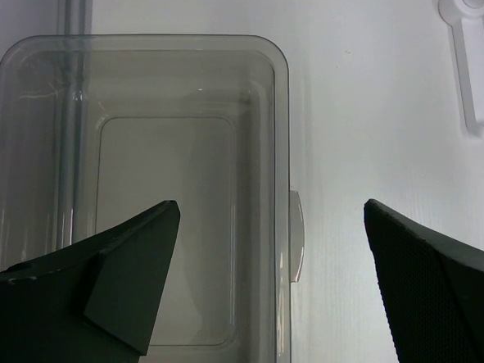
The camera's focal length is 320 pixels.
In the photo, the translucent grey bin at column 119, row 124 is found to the left of the gripper.
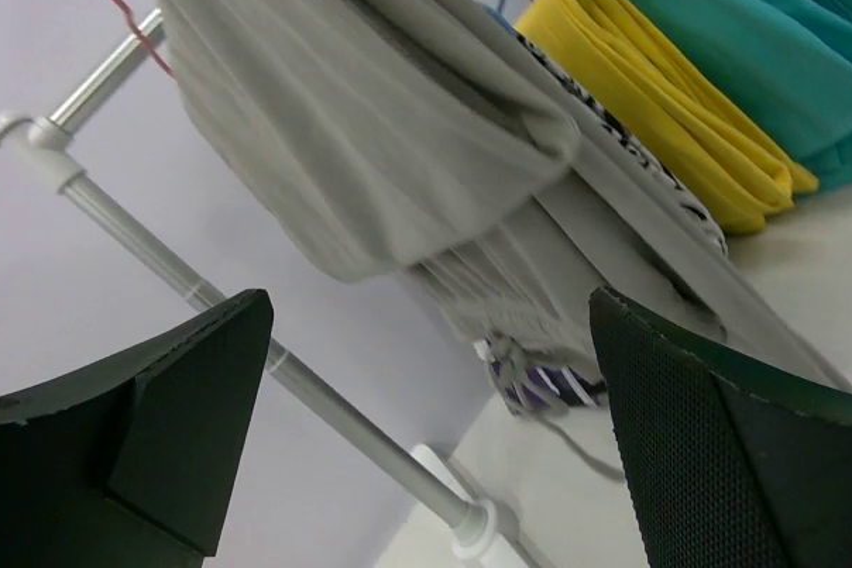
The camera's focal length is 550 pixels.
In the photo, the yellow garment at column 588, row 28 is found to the right of the gripper.
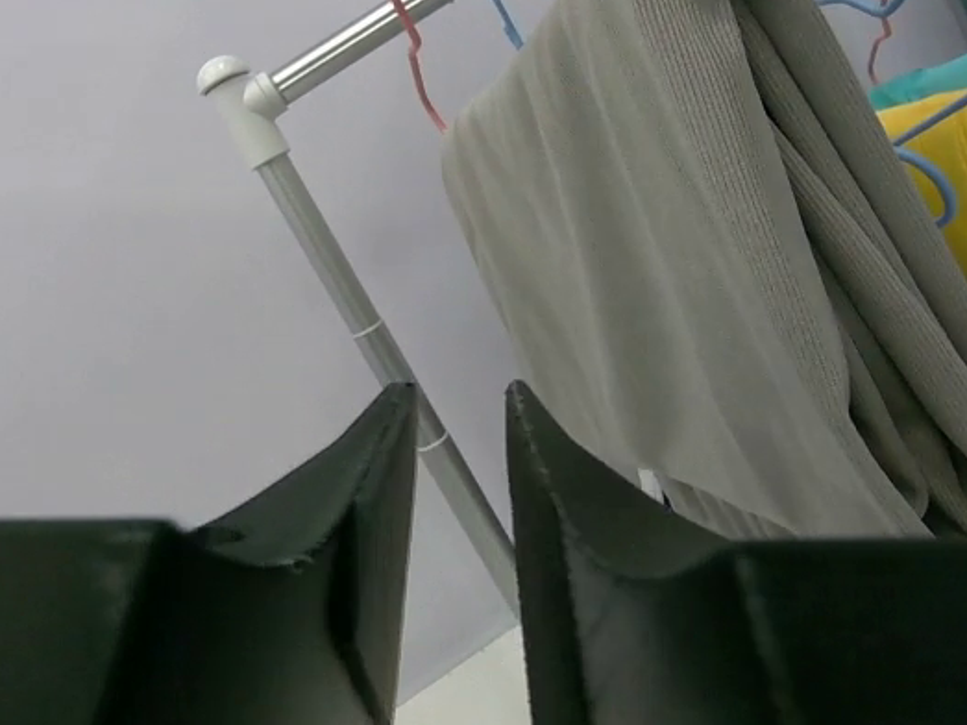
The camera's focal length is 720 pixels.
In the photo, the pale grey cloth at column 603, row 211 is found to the right of the gripper.
